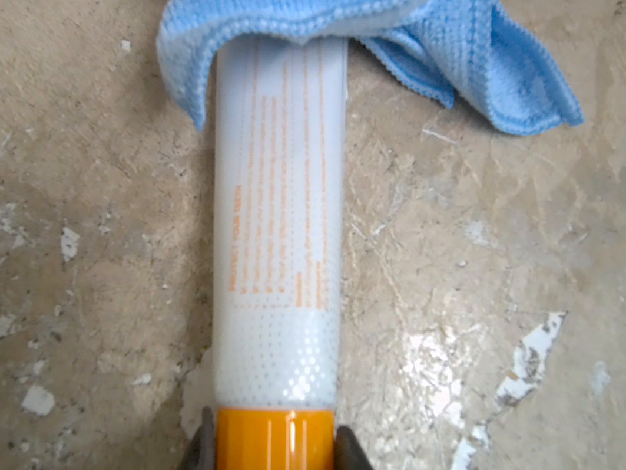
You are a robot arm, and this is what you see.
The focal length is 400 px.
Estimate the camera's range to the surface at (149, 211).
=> About 12 cm from the camera.
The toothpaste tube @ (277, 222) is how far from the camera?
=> I'd estimate 10 cm.
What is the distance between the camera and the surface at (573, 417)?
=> It's 13 cm away.
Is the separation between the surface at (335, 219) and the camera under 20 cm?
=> yes
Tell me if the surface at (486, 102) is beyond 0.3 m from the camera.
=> no
